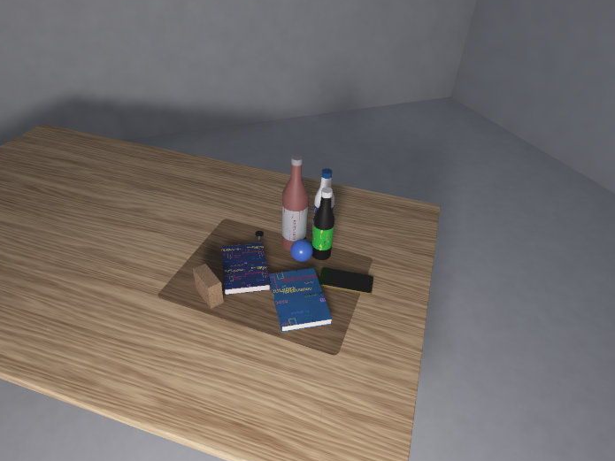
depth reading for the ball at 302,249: 1.2 meters
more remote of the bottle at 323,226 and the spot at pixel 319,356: The bottle at 323,226
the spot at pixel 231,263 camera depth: 1.2 meters
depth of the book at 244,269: 1.2 meters
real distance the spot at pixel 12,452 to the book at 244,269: 1.1 meters
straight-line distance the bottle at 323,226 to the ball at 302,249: 0.1 meters
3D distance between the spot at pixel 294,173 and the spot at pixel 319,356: 0.5 meters
